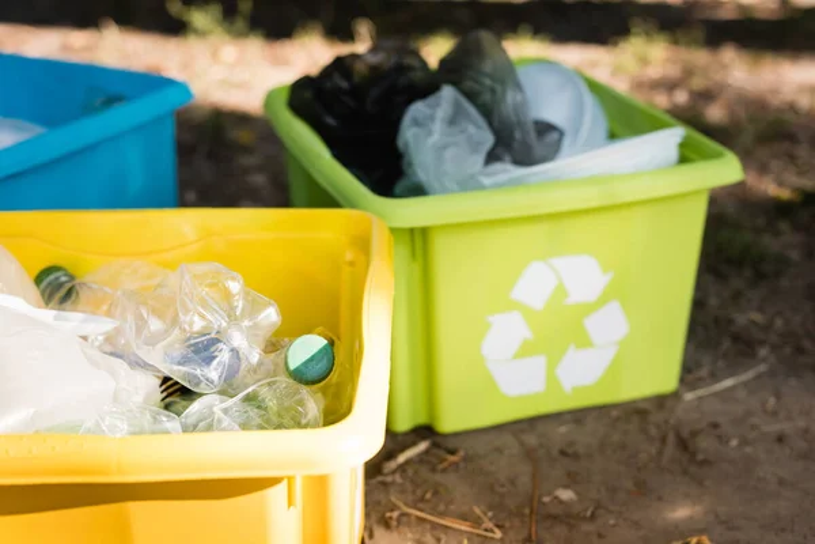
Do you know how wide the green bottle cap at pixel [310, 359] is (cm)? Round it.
I'd estimate 4 cm.
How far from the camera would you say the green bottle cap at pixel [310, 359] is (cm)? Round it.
The camera is 112 cm from the green bottle cap at pixel [310, 359].
